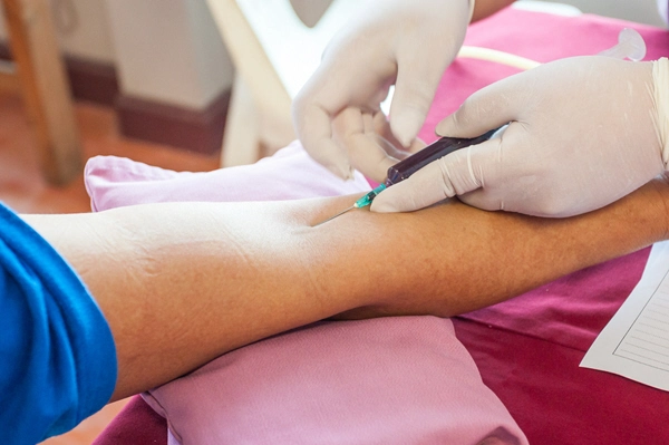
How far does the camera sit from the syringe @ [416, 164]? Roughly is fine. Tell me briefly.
Maybe 57 centimeters.
